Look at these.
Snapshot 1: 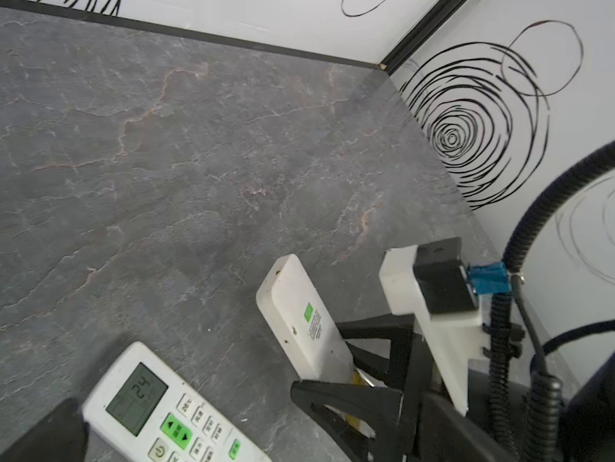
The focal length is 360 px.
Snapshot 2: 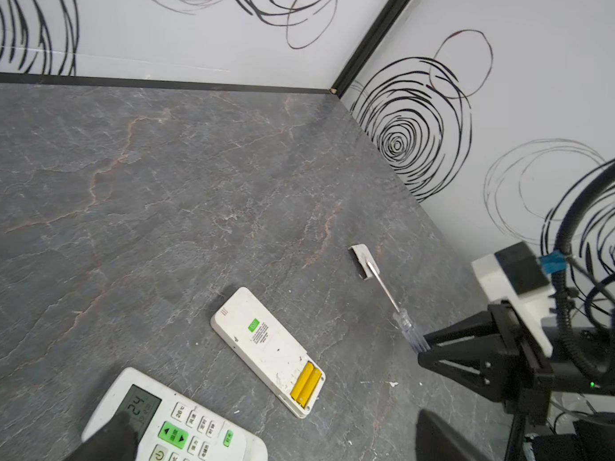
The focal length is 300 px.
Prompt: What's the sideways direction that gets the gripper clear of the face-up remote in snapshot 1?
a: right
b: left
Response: a

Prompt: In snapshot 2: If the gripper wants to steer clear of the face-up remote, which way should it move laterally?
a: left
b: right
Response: b

